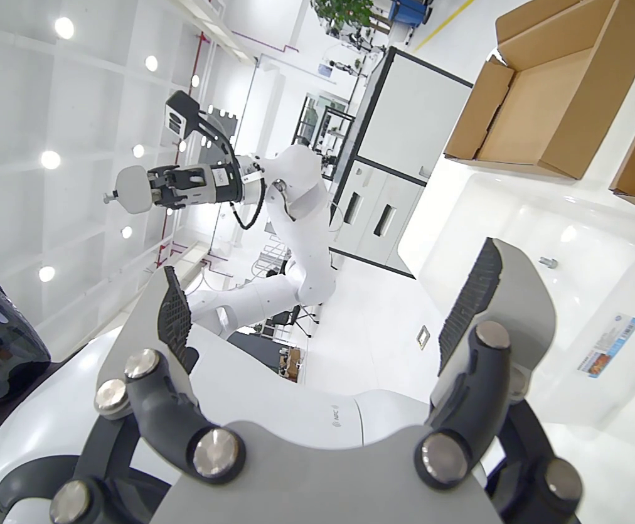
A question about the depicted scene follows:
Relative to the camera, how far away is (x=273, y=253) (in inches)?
231.69

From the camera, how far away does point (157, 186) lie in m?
0.390

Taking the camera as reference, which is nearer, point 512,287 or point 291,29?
point 512,287

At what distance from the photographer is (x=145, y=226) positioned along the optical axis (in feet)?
18.270

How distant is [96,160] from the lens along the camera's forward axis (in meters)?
4.009

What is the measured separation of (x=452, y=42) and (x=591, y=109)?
3469 mm

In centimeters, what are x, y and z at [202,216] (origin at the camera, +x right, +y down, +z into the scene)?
(-237.8, -89.6, 618.7)

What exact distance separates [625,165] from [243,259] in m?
6.243

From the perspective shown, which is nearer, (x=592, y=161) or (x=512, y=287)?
(x=512, y=287)

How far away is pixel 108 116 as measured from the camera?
3.899 m

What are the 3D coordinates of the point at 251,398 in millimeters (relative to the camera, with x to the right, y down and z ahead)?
(-92, 187, 419)

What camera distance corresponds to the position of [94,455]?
6.7cm

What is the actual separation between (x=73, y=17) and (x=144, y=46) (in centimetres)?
110.3

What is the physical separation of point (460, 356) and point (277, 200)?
1.499ft

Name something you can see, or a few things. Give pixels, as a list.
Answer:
- bolt [112, 197]

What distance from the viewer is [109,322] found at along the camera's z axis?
5.452 metres

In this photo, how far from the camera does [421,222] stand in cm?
83.0

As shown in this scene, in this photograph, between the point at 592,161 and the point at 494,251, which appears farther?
the point at 592,161
